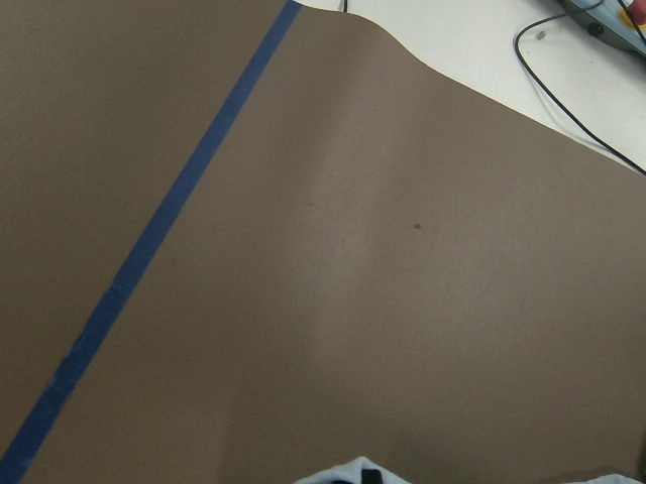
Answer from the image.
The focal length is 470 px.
How far does the camera sit from the spot at (x=292, y=28)? Reply in plain English.
Roughly 291 millimetres from the viewpoint.

How far away from the viewer does the spot at (x=591, y=462) sit? Reply in plain English.
About 235 millimetres.

Report the depth value at the spot at (x=561, y=345). Reply in plain English.
It's about 256 millimetres away.

Tell me which of the spot at (x=605, y=193) and the spot at (x=363, y=198) is more distant from the lens. Reply in plain English.
Probably the spot at (x=605, y=193).

What's the distance from my viewpoint to the spot at (x=464, y=226)? Reply in plain English.
It's 269 millimetres away.

